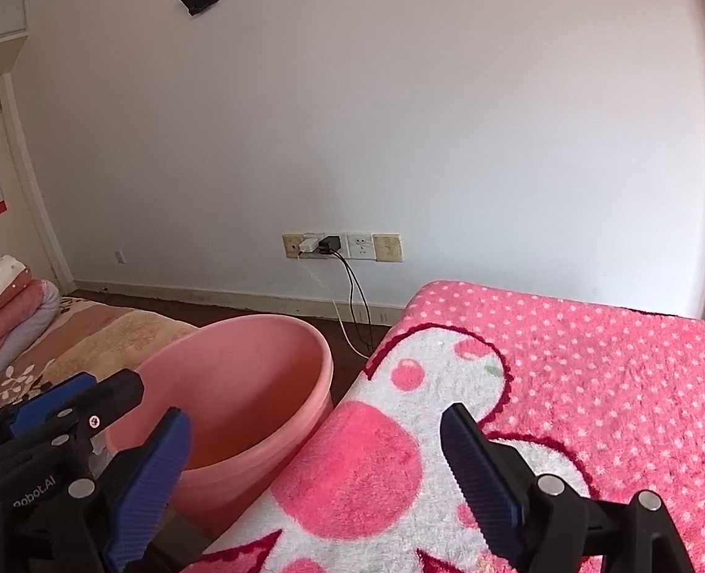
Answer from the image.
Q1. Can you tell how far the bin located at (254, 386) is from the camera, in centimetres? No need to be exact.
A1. 42 cm

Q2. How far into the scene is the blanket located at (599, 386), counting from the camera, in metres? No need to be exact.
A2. 0.25 m

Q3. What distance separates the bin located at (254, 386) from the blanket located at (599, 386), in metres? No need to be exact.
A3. 0.36 m

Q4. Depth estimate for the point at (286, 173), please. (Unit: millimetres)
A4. 1160 mm

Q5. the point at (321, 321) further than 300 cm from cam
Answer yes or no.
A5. No

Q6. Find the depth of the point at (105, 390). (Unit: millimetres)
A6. 132 mm

